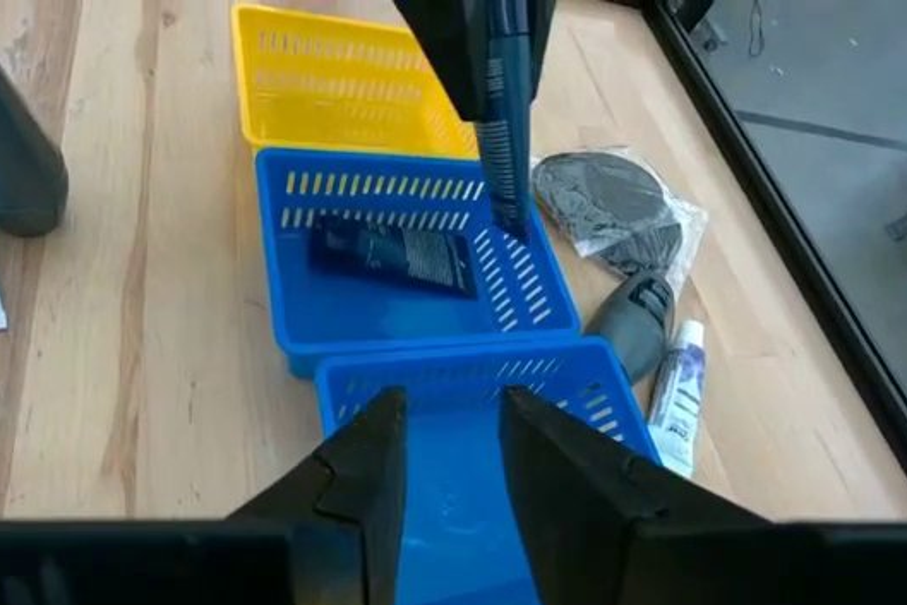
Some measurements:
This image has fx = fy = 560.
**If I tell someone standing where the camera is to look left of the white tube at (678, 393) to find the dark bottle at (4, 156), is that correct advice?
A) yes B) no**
A

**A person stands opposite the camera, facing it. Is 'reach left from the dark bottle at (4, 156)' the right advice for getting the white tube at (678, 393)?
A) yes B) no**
A

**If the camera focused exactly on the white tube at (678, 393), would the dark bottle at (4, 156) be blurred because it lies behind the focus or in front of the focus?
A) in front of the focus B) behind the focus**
A

